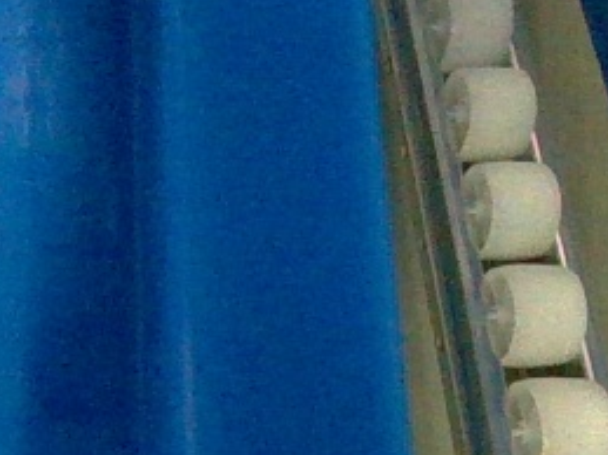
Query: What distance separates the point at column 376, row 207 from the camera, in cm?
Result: approximately 7.2 centimetres
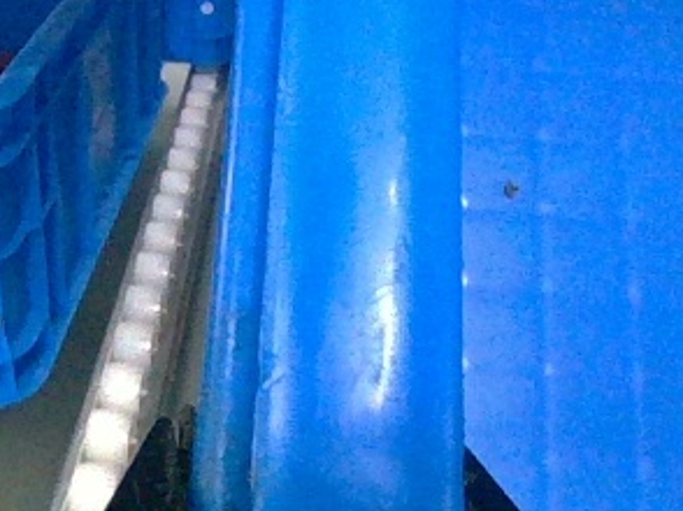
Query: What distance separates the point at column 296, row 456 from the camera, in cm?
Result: approximately 7.0 centimetres
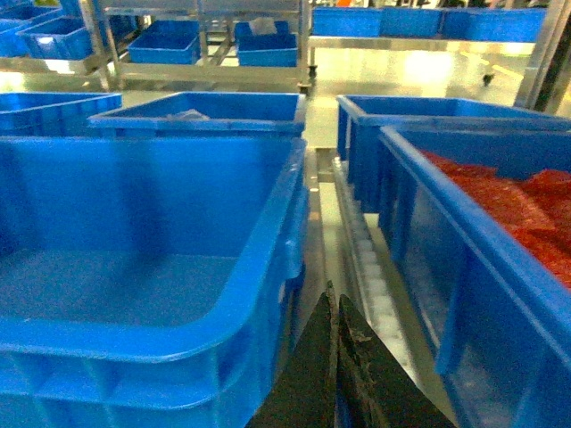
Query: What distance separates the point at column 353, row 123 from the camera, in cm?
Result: approximately 68.7 centimetres
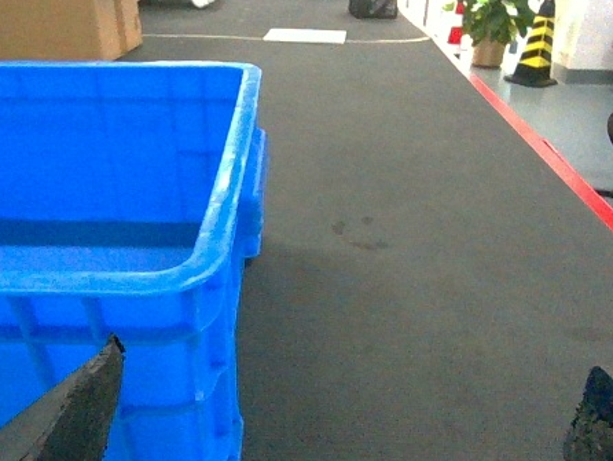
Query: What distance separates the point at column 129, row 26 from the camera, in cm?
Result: approximately 125.0 centimetres
